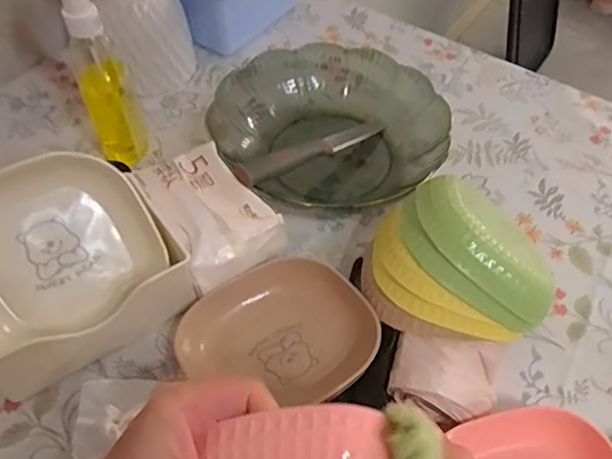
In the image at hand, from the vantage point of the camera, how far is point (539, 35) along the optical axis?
1.893 metres

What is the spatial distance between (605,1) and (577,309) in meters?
2.267

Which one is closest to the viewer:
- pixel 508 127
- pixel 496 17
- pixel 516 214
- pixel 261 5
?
pixel 516 214

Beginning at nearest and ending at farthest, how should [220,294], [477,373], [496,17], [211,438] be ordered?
[211,438] → [477,373] → [220,294] → [496,17]

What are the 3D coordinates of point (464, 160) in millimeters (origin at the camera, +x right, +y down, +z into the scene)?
(181, -77, 594)

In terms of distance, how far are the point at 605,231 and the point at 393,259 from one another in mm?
266

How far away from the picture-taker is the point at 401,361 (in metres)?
0.393

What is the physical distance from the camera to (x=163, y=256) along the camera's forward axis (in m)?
0.466

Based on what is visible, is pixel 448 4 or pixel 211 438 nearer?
pixel 211 438

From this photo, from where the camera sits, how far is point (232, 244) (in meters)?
0.454

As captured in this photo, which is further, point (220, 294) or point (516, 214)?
point (516, 214)

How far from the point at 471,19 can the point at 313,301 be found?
198.7 cm

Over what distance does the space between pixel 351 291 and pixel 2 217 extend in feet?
0.876

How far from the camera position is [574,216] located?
1.769 feet

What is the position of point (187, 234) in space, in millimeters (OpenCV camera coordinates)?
(-95, 5, 465)

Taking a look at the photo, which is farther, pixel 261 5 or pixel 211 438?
pixel 261 5

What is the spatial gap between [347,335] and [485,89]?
1.326 feet

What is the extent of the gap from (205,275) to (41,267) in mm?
125

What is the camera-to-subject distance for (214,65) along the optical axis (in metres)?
0.702

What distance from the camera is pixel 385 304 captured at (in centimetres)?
41.9

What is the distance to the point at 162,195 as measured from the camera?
0.475m

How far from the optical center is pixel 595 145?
606mm

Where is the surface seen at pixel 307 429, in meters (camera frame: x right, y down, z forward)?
(0.002, 0.100, 0.268)
